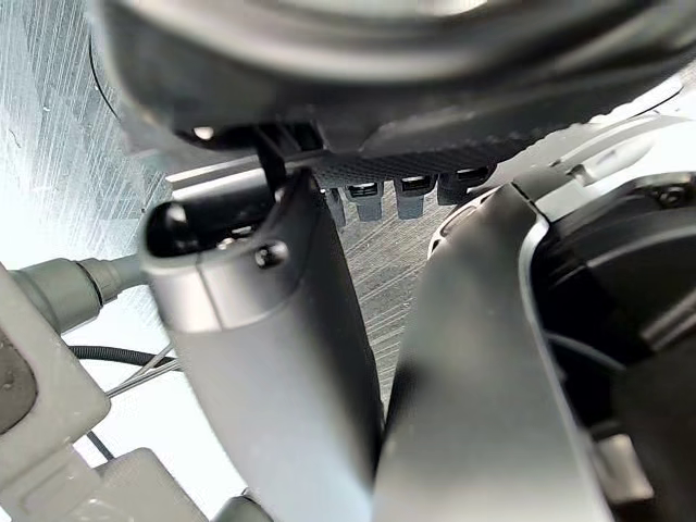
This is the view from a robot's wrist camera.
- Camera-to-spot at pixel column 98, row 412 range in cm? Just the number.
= 20.2
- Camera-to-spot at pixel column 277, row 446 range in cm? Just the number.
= 6.0
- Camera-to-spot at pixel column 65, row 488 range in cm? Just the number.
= 18.2
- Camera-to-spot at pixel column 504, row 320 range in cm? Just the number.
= 7.0
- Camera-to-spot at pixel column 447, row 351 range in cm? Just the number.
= 7.4
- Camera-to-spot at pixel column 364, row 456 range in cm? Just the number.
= 6.6
